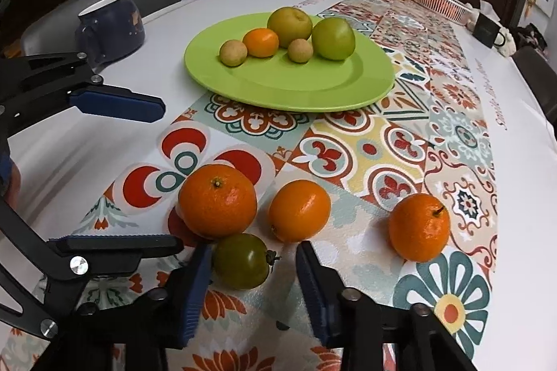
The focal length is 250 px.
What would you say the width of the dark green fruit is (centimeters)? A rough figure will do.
3

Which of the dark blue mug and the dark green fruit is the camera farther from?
dark blue mug

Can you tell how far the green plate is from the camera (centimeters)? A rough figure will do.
20

